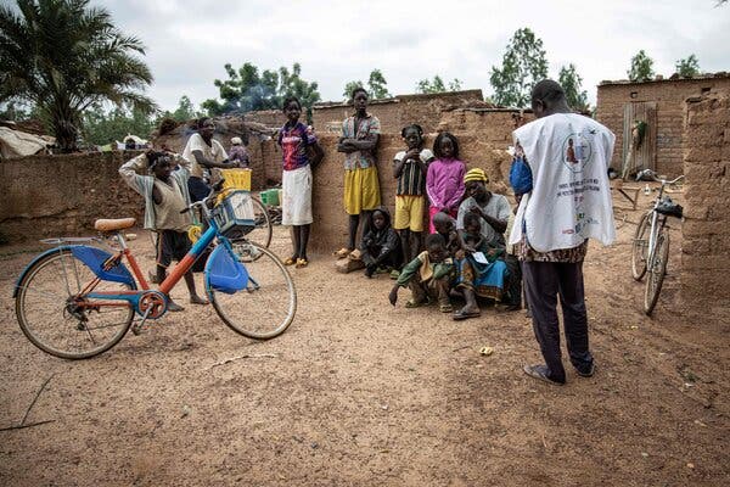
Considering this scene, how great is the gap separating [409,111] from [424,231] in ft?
29.2

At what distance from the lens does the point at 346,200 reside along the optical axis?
6227mm

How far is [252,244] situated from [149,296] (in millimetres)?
843

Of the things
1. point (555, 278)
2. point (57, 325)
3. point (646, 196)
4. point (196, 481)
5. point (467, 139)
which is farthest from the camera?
point (646, 196)

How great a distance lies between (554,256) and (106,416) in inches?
107

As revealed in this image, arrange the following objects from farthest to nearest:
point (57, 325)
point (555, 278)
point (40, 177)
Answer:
point (40, 177) → point (57, 325) → point (555, 278)

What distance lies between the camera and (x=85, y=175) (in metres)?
9.13

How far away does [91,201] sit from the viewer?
9211 millimetres

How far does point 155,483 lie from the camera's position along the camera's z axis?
8.00 feet

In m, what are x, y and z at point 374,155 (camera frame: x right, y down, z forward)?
(0.11, -1.02, 6.17)

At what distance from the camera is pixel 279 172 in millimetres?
15734

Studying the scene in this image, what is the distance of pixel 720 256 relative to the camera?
13.9ft

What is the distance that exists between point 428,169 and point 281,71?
2638cm

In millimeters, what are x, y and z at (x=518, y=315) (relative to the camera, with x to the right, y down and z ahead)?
(1250, 588, 4352)

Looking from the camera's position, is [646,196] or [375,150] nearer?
[375,150]

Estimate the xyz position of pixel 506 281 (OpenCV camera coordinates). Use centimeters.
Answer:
(118, 32, 446)

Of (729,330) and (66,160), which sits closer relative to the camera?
(729,330)

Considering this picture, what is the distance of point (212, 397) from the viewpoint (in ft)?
10.5

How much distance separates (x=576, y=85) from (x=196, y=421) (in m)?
36.3

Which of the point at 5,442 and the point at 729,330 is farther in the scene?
the point at 729,330

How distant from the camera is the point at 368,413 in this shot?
2.97 meters

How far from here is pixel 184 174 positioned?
5105 mm

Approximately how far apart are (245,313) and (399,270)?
2.18 meters
